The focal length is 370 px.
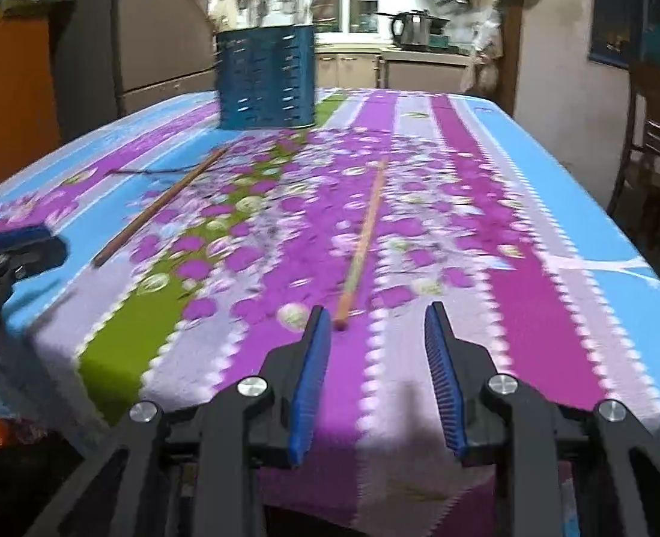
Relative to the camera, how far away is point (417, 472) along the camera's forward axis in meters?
0.119

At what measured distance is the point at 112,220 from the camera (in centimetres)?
27.2

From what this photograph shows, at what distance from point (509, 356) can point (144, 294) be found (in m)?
0.194

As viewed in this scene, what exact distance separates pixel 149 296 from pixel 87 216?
0.159 meters

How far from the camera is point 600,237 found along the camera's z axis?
224 mm

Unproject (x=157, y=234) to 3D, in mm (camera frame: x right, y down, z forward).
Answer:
(-127, -21, 249)

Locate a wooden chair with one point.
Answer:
(639,114)

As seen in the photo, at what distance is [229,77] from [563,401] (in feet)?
1.649

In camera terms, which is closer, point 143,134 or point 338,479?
point 338,479

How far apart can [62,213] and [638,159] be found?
2.117 m

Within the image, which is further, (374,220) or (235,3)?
(235,3)

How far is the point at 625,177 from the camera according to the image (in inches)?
54.33

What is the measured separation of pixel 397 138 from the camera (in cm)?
42.1

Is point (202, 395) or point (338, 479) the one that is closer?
point (338, 479)

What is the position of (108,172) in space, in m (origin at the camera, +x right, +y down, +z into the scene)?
(-0.270, -0.105, 0.374)

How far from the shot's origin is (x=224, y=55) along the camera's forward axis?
16.61 inches

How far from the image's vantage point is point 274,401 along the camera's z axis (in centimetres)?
8.0

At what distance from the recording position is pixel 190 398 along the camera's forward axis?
0.139m
